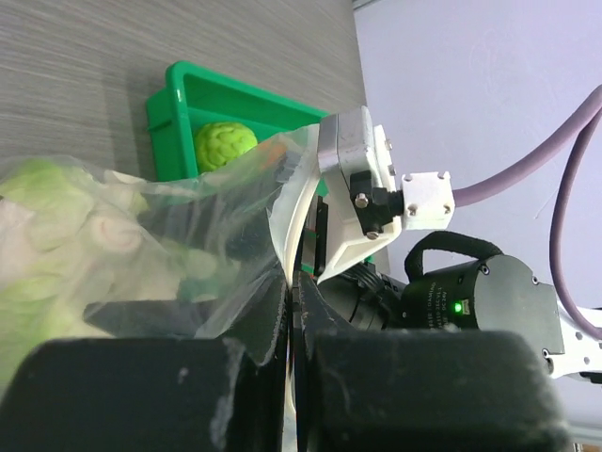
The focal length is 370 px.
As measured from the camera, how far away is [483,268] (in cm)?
17.7

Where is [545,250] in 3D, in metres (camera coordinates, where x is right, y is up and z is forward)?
(0.489, -0.044, 0.735)

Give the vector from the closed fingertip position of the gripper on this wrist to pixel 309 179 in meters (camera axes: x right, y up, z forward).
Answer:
(0.007, 0.039, 0.008)

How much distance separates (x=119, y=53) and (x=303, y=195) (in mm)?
293

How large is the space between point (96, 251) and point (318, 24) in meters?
0.647

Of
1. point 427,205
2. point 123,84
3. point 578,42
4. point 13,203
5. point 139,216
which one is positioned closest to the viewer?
point 427,205

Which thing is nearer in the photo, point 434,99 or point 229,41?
point 229,41

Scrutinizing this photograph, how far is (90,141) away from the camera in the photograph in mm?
307

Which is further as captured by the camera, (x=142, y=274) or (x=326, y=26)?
(x=326, y=26)

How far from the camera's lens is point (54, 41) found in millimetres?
292

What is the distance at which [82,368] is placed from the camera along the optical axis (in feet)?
0.104

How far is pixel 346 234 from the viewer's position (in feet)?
0.561

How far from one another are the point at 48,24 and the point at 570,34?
0.849m

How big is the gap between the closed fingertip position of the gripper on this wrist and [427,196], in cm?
6.3

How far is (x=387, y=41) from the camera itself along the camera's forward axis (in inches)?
34.90

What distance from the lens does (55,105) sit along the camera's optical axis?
0.286 m

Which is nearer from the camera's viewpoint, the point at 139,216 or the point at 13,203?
the point at 13,203

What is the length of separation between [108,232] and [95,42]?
0.190 metres

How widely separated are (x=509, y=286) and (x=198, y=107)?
357 mm

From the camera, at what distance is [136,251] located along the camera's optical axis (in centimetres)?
24.9

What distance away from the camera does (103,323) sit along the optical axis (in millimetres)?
221

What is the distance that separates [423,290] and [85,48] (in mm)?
334

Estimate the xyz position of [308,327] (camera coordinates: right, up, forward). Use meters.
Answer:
(0.002, -0.023, 0.085)

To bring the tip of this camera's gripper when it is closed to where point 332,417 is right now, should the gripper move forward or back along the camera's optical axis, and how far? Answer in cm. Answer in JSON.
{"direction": "back", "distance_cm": 11.7}

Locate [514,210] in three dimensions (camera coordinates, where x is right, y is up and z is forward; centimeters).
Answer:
(44.1, 3.6, 76.0)

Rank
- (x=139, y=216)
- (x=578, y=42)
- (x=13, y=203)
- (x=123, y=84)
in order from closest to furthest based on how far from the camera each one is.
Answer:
(x=13, y=203)
(x=139, y=216)
(x=123, y=84)
(x=578, y=42)

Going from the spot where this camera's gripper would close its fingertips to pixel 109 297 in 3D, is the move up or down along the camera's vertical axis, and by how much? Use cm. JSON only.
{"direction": "down", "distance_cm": 2.6}
